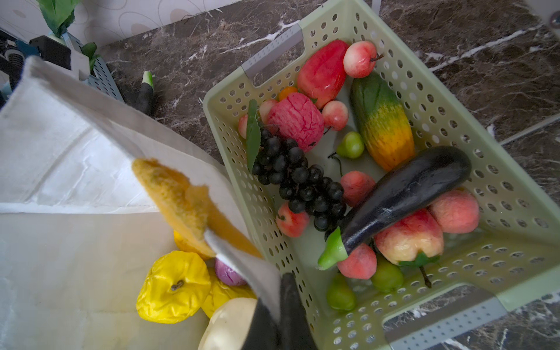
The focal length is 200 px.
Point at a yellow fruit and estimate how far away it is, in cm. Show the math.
Location: (176, 288)
Edges: (146, 276), (204, 300)
Size in pixels = √((204 - 146)² + (300 - 276)²) = 63 px
Real size ≈ 6.1 cm
Distance = focal length × real size / size in pixels = 200 × 6.1 / 63 = 19.4 cm
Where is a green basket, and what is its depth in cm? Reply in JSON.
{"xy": [504, 259], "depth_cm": 16.0}
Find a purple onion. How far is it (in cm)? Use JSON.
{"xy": [228, 276], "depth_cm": 22.0}
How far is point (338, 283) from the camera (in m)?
0.22
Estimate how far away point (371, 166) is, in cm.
25.2
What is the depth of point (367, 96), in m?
0.23
